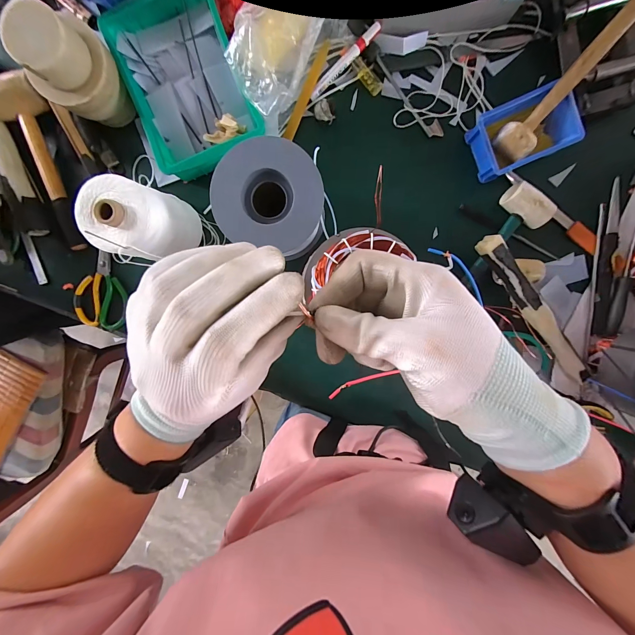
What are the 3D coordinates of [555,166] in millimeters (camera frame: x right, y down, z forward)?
(417, -263, 515)

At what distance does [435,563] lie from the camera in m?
0.193

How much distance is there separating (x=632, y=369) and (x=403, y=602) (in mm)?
538

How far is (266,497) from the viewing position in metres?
0.316

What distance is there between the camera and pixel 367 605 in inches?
6.41

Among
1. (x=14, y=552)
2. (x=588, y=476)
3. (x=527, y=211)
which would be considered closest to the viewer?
(x=588, y=476)

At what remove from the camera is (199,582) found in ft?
0.622

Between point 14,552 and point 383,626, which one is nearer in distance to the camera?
point 383,626

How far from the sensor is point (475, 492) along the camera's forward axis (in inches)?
7.15

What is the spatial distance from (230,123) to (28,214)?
0.412 m

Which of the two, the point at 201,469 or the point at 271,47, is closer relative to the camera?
the point at 271,47

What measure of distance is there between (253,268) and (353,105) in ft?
1.679

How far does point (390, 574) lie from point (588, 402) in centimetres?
58.6

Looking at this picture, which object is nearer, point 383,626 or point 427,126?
point 383,626

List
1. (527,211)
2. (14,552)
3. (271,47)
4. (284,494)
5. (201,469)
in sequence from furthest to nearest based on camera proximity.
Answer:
(201,469)
(527,211)
(271,47)
(284,494)
(14,552)

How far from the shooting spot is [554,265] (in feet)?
1.737

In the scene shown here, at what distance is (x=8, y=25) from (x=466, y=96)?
2.118 feet

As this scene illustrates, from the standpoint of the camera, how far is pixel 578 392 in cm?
55.0

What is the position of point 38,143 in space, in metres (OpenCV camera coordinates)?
(-0.476, -0.297, 0.503)

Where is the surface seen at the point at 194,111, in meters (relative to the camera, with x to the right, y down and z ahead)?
(-0.200, -0.334, 0.478)

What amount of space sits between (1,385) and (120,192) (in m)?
0.837

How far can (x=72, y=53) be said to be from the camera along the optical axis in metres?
0.390

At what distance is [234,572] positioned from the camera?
7.44 inches
